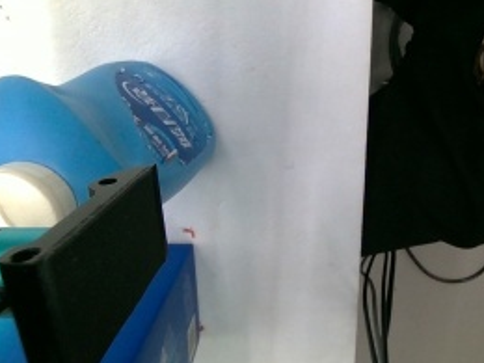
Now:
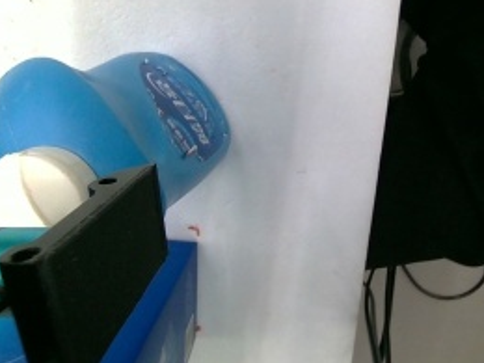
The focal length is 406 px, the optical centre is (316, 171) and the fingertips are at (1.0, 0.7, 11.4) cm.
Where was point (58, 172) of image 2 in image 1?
[30, 186]
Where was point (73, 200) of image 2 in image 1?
[47, 212]
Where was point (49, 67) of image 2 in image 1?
[18, 85]
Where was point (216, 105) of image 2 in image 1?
[198, 107]
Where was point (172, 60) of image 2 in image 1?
[150, 67]
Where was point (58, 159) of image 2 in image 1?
[30, 173]
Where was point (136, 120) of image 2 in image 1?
[110, 129]
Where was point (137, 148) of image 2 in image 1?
[112, 157]
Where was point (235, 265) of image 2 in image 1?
[232, 264]
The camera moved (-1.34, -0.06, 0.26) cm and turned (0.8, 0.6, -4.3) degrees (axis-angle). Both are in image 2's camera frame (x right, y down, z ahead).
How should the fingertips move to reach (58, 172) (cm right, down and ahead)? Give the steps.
Same point in image 1: (30, 186)
Lens distortion: small
With the camera's turn undone = (30, 186) rotated by (-0.8, -0.6, 4.3) degrees = (23, 170)
Disparity in x = 23 - 58 = -35 px
Pixels from centre = 23 - 316 = -293 px
Depth = (focal length × move right - pixels from centre × move ahead) / disparity = (406 × (-1.34) - (-293) × 0.26) / (-35) = (-544.04 - (-76.18)) / (-35) = -467.86 / (-35) = 13.4 cm
Right of the camera = (x - centre x) × depth / focal length = (58 - 316) × 13.4 / 406 = -8.5 cm
Down from the camera = (y - centre y) × depth / focal length = (172 - 171) × 13.4 / 406 = 0.0 cm
Offset = (right, down, depth) - fingertips = (-8.5, 0.0, 13.4) - (1.0, 0.7, 11.4) = (-9.5, -0.7, 2.0) cm
Between the fingers? no
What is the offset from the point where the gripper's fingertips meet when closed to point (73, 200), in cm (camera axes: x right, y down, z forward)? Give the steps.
Same point in image 1: (47, 212)
Lens distortion: small
With the camera's turn undone = (47, 212) rotated by (-0.8, -0.6, 4.3) degrees = (38, 197)
Disparity in x = 38 - 73 = -35 px
Pixels from centre = 38 - 316 = -278 px
Depth = (focal length × move right - pixels from centre × move ahead) / disparity = (406 × (-1.34) - (-278) × 0.26) / (-35) = (-544.04 - (-72.28)) / (-35) = -471.76 / (-35) = 13.5 cm
Right of the camera = (x - centre x) × depth / focal length = (73 - 316) × 13.5 / 406 = -8.1 cm
Down from the camera = (y - centre y) × depth / focal length = (200 - 171) × 13.5 / 406 = 1.0 cm
Offset = (right, down, depth) - fingertips = (-8.1, 1.0, 13.5) - (1.0, 0.7, 11.4) = (-9.1, 0.3, 2.1) cm
Between the fingers? no
